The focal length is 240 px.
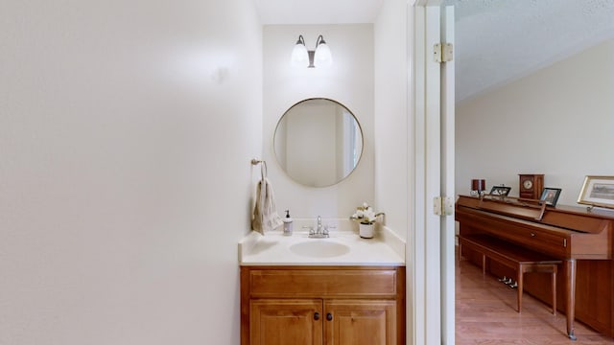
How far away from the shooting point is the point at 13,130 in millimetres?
329

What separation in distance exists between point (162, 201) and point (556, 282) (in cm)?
326

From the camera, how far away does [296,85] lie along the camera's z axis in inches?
77.2

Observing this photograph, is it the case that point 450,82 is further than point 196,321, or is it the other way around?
point 450,82

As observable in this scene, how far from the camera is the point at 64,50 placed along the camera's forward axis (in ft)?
1.29

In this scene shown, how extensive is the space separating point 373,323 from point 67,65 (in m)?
1.59

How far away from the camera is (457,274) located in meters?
2.95

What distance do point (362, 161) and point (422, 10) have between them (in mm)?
1069

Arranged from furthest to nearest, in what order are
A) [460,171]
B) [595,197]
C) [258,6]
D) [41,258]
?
1. [460,171]
2. [595,197]
3. [258,6]
4. [41,258]

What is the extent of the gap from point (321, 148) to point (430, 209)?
1020 millimetres

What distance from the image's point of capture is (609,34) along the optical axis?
6.94ft

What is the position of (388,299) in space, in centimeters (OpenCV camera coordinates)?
(45, 71, 135)

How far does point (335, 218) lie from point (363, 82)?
112cm

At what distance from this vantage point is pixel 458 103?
12.7ft

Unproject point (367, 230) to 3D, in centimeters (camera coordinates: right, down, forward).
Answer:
(45, 43, 179)

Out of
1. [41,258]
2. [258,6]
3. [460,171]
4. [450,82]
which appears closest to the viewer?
[41,258]

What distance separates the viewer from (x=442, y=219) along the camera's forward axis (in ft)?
3.91

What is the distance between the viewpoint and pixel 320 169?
199 centimetres

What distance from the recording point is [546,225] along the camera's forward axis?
2.09m

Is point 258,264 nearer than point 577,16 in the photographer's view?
Yes

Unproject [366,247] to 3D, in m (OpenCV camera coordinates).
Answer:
(0.39, 0.50, 1.61)

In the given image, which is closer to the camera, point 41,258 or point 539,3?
point 41,258

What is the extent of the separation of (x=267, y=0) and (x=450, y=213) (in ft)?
5.86
